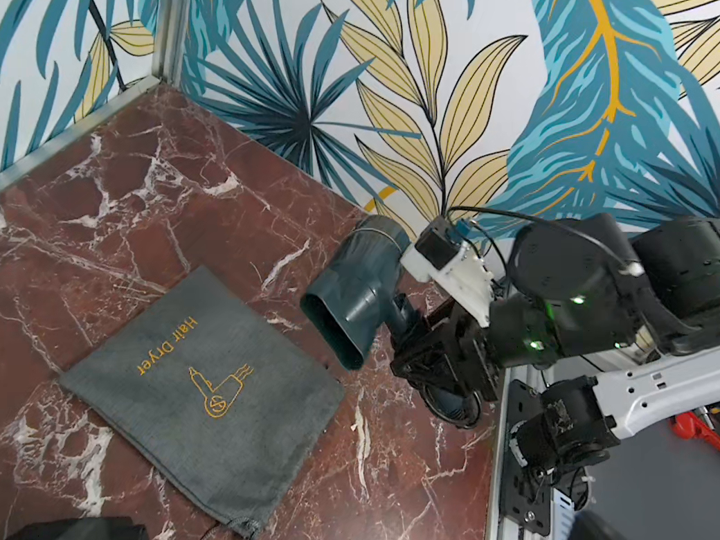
Toward the grey pouch: must the dark teal hair dryer shift left or right in the frame? -> Left
Based on the photo, is the grey pouch narrow enough to grip with fingers that open to 20 cm? -> No
On screen, relative to the dark teal hair dryer, is the grey pouch up or down? -> Down
